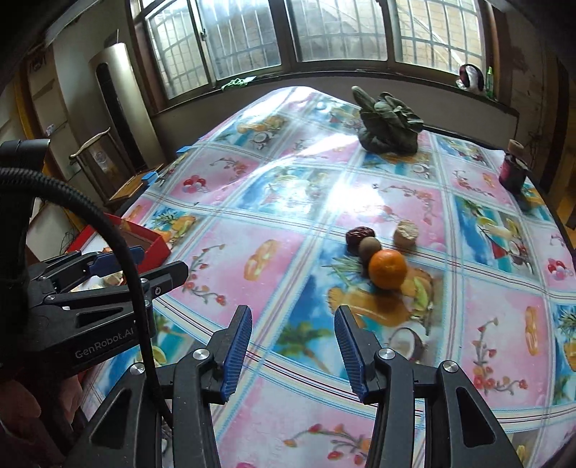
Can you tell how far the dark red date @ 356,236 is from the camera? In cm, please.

The camera is 20.6 cm from the dark red date @ 356,236.

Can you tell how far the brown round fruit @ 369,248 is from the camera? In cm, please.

The camera is 18.9 cm from the brown round fruit @ 369,248.

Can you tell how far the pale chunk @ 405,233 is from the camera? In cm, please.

The camera is 19.8 cm from the pale chunk @ 405,233.

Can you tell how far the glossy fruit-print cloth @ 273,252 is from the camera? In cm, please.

The camera is 22.8 cm from the glossy fruit-print cloth @ 273,252.

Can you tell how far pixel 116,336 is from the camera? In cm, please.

The camera is 6.9 cm from pixel 116,336.

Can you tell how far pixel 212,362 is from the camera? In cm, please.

The camera is 7.3 cm from pixel 212,362.

